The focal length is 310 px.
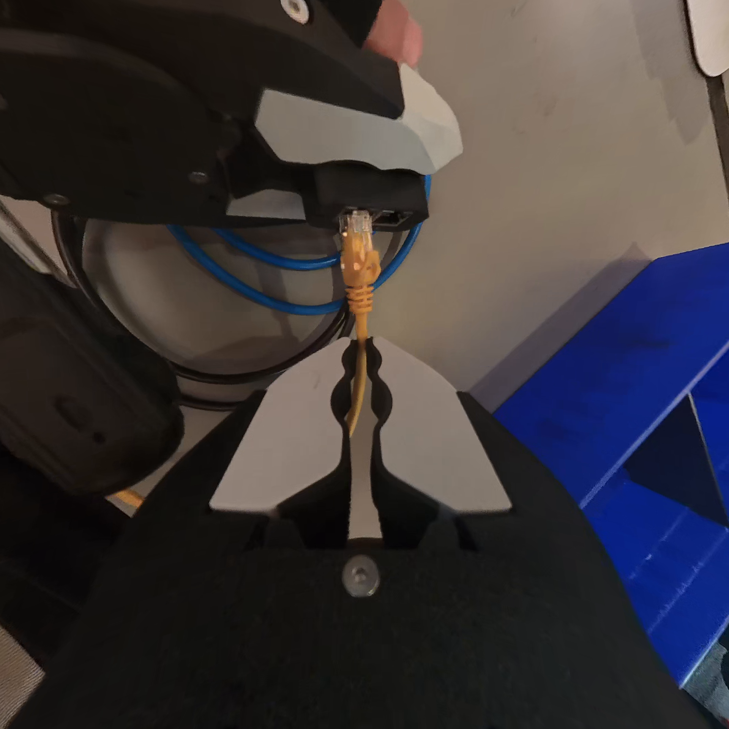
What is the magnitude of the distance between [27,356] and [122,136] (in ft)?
0.18

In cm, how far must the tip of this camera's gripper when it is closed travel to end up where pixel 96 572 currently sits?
30.1

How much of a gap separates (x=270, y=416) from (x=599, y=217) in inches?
12.72

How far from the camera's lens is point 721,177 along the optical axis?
1.015 feet

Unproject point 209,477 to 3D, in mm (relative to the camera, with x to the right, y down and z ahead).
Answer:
(-35, 25, 68)

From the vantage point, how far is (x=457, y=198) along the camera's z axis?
0.22 metres

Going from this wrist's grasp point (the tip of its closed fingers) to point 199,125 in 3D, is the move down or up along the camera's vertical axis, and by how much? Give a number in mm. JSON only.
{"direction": "up", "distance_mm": 49}

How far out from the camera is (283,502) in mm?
64

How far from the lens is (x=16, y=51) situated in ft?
0.17

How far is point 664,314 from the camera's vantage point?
22.3 cm

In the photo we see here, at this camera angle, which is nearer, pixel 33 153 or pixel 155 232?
pixel 33 153

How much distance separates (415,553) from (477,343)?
212 millimetres

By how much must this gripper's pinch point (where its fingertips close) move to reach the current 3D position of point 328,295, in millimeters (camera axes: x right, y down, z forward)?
(-22, -35, 54)

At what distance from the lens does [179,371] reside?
168mm

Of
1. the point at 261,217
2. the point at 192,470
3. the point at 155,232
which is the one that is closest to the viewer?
the point at 192,470

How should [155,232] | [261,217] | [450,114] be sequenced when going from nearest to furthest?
[450,114] → [261,217] → [155,232]

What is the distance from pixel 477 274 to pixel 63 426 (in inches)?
9.39

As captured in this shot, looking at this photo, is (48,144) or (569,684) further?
(48,144)

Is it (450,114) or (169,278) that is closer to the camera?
(450,114)

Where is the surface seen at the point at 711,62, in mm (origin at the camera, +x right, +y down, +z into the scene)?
(310, -270, 273)

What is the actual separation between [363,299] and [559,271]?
0.21 metres

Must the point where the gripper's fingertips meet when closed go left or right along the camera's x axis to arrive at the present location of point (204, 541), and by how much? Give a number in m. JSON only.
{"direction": "left", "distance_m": 0.029}

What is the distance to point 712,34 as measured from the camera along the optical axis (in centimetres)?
26.9

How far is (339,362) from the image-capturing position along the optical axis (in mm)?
108

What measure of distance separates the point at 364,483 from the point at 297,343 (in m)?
0.11

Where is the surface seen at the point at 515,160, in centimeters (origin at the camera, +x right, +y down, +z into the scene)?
(11.2, -15.2, 22.8)

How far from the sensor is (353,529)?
22.9cm
